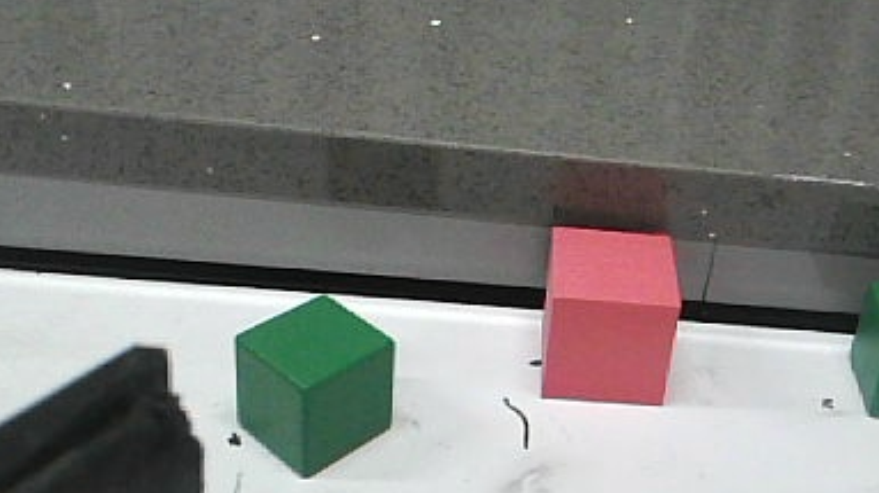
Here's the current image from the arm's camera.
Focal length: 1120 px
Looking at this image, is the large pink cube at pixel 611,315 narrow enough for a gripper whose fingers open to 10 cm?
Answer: Yes.
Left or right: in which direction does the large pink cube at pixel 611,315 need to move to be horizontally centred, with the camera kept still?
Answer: Left.
